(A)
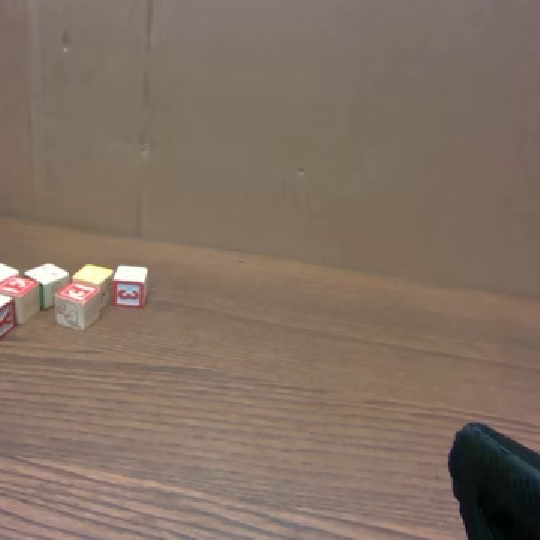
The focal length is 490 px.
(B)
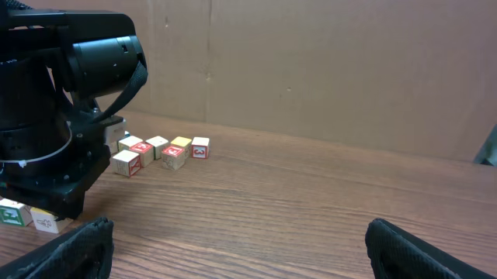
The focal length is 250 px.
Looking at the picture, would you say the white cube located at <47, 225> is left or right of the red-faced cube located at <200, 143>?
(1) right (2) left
(2) left
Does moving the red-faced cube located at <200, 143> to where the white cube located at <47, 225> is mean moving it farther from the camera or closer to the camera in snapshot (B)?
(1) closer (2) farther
(1) closer
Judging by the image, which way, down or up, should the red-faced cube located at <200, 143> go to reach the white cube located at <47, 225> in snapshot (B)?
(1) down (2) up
(1) down
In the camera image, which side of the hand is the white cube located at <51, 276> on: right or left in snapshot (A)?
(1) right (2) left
(2) left
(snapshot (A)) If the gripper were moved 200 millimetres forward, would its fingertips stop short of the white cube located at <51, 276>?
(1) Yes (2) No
(1) Yes
